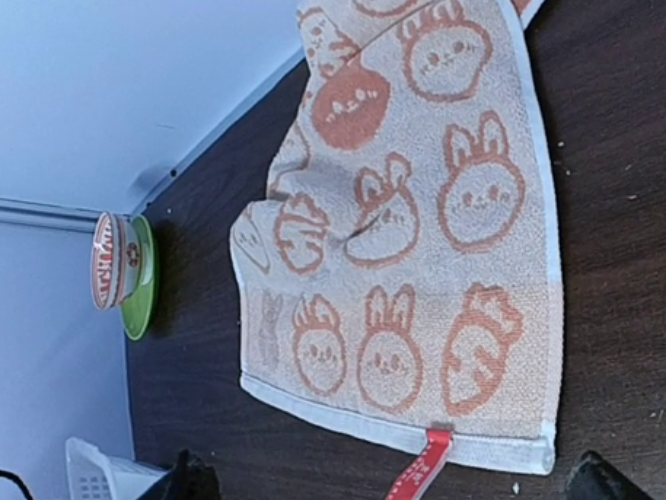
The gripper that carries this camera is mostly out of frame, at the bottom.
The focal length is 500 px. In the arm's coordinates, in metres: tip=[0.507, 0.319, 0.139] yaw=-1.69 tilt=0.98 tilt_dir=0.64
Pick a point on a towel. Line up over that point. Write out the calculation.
Towel: at (395, 261)
Where the gripper would land: (609, 404)
Offset right in the image ≈ -0.105 m
Offset up in the image ≈ 0.070 m
Image right, in the arm's axes = (cos(yaw), sin(yaw)) = (cos(-1.69), sin(-1.69)) = (-0.119, -0.993)
Image up, in the arm's axes = (-sin(yaw), cos(yaw)) = (0.993, -0.119)
Move = offset right * image right + offset up * image up = -0.105 * (-0.119, -0.993) + 0.070 * (0.993, -0.119) = (0.082, 0.096) m
Target = tip + move = (0.507, 0.319) + (0.082, 0.096) = (0.589, 0.415) m
Distance to move = sqrt(0.082^2 + 0.096^2) = 0.126 m
Lined up to begin with (within 0.02 m)? 0.126 >= 0.02, so no
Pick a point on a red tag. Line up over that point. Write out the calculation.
Red tag: at (414, 480)
Where the gripper would land: (609, 404)
Offset right in the image ≈ -0.083 m
Offset up in the image ≈ -0.036 m
Image right, in the arm's axes = (cos(yaw), sin(yaw)) = (cos(-1.69), sin(-1.69)) = (-0.119, -0.993)
Image up, in the arm's axes = (-sin(yaw), cos(yaw)) = (0.993, -0.119)
Move = offset right * image right + offset up * image up = -0.083 * (-0.119, -0.993) + (-0.036) * (0.993, -0.119) = (-0.026, 0.087) m
Target = tip + move = (0.507, 0.319) + (-0.026, 0.087) = (0.481, 0.406) m
Distance to move = sqrt((-0.026)^2 + 0.087^2) = 0.091 m
Lined up to begin with (within 0.02 m)? 0.091 >= 0.02, so no
